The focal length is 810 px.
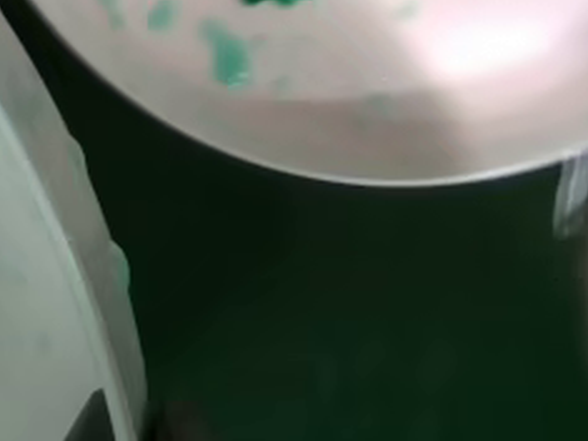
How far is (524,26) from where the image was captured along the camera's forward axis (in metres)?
0.18

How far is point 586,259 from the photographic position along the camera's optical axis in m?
0.21

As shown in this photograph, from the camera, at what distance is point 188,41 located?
6.87 inches

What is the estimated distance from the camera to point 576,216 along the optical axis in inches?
8.10

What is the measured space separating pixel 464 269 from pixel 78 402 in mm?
124

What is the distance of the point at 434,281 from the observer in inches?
8.08

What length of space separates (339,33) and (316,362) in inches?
3.13

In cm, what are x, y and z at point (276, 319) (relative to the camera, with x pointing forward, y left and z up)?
(20.2, 0.5, -2.3)

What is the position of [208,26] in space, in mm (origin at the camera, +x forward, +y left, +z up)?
(176, 19, 43)

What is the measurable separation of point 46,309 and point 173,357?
0.10 m

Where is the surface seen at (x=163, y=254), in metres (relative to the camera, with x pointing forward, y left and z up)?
(0.194, 0.031, -0.008)

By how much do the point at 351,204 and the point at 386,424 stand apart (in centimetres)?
5.6

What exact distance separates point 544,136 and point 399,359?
0.07 metres

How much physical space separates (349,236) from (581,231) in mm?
54

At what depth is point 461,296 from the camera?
207 mm

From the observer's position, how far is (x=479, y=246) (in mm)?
205

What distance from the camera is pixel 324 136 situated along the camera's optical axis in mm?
181

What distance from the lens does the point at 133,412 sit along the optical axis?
0.09m
